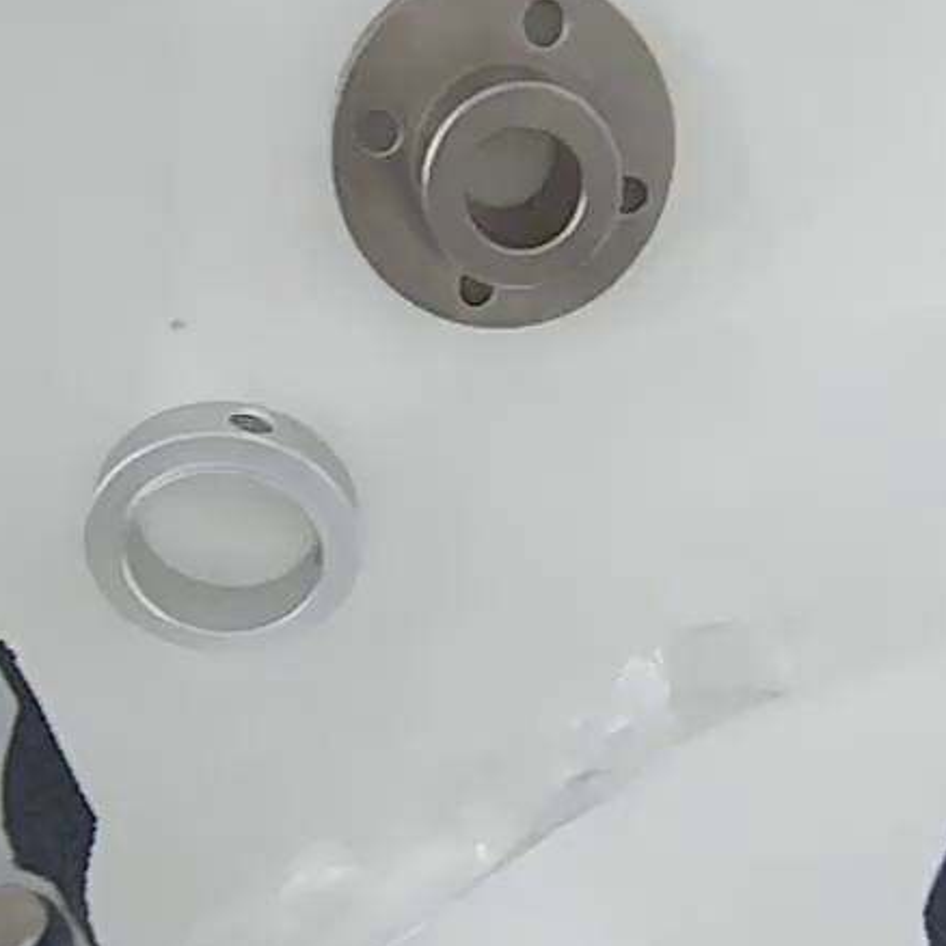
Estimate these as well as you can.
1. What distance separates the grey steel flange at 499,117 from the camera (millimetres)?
The camera sees the grey steel flange at 499,117 at a depth of 149 mm.
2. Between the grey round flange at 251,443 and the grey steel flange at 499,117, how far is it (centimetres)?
The estimated distance from the grey round flange at 251,443 to the grey steel flange at 499,117 is 7.7 cm.
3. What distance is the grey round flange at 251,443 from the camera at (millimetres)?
The range from the camera to the grey round flange at 251,443 is 190 mm.
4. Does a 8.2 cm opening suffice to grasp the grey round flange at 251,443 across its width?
yes
